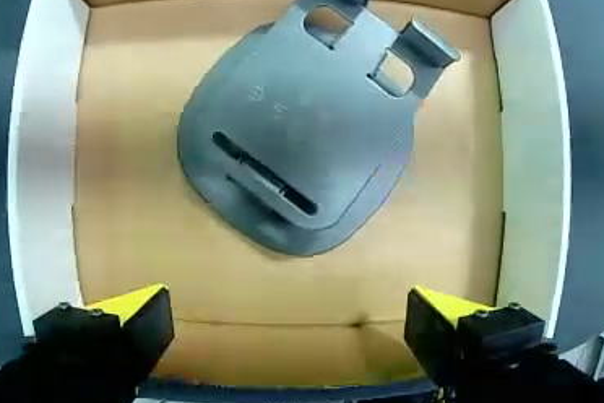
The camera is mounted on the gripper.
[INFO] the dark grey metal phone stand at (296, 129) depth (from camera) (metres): 0.11
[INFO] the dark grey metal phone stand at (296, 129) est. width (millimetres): 81
